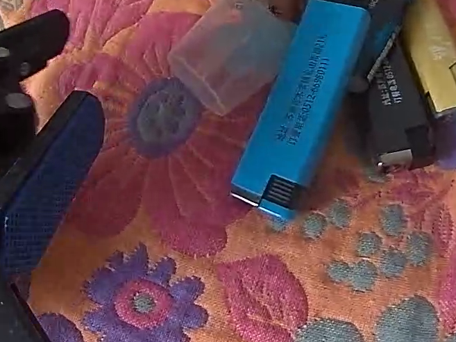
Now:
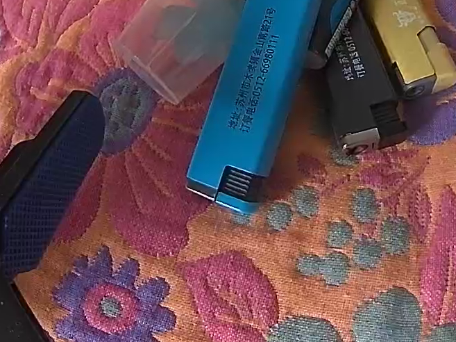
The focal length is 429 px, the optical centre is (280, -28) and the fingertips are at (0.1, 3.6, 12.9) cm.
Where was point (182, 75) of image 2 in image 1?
[232, 89]
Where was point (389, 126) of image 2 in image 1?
[420, 149]
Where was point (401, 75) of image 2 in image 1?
[433, 104]
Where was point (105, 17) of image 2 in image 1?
[152, 27]
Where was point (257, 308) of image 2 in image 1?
[287, 309]
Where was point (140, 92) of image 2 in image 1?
[185, 102]
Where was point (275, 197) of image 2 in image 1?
[312, 208]
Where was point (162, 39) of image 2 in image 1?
[216, 53]
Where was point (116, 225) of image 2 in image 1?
[155, 225]
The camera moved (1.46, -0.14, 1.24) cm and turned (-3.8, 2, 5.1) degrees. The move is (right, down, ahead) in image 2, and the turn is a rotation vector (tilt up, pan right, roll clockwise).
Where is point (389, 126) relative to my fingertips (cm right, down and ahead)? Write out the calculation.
Same point in image 1: (420, 149)
Lens distortion: too large to triangulate
Depth ≈ 13.0 cm
Right of the camera ≈ 3.5 cm
Down from the camera ≈ 5.0 cm
From the fingertips = (right, down, depth) − fingertips = (3.5, 5.0, 13.0) − (0.1, 3.6, 12.9) = (3.4, 1.4, 0.1) cm
Between the fingers? maybe
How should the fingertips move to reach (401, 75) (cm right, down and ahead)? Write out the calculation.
Same point in image 1: (433, 104)
Lens distortion: too large to triangulate
Depth ≈ 14.7 cm
Right of the camera ≈ 4.4 cm
Down from the camera ≈ 3.7 cm
From the fingertips = (right, down, depth) − fingertips = (4.4, 3.7, 14.7) − (0.1, 3.6, 12.9) = (4.3, 0.1, 1.8) cm
Between the fingers? no
